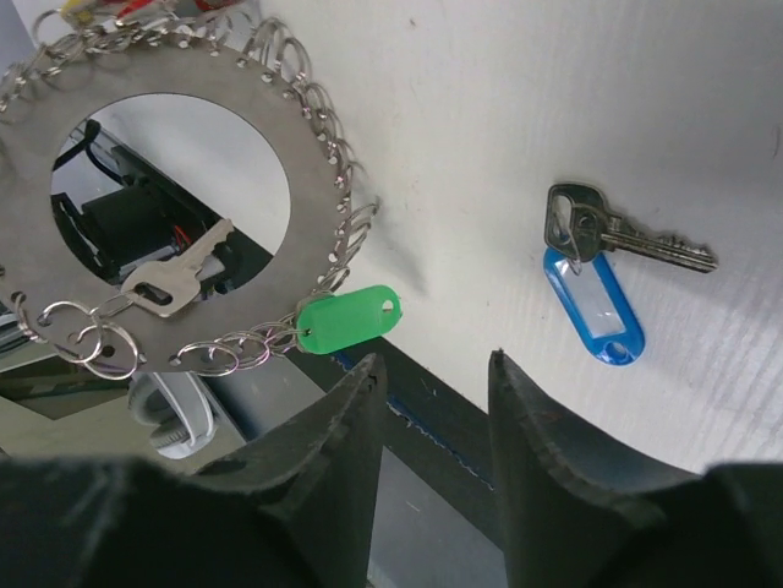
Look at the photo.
* **jaw tip to the blue plastic tag distance:** 5.7 cm
